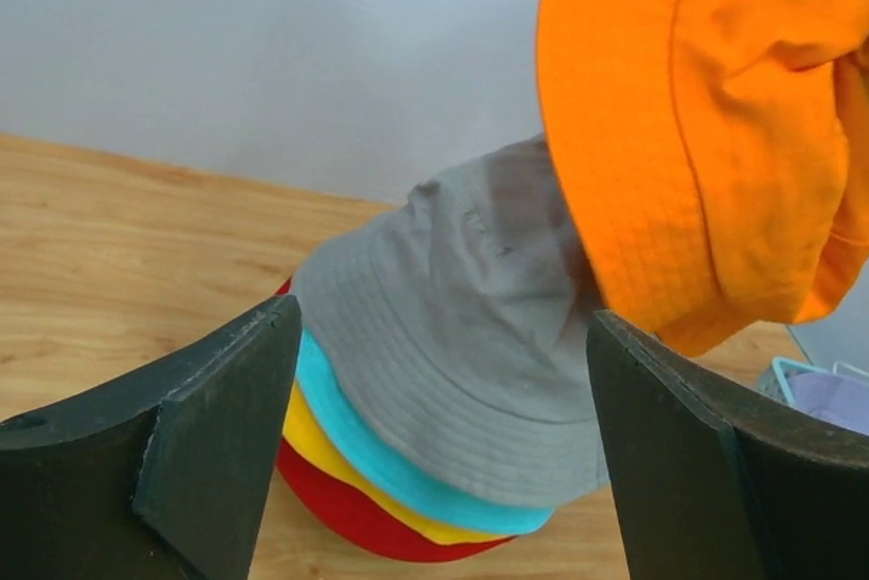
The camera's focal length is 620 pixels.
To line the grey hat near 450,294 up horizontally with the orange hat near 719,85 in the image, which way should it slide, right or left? Right.
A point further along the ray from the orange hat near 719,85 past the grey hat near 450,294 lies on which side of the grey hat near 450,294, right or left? Left.
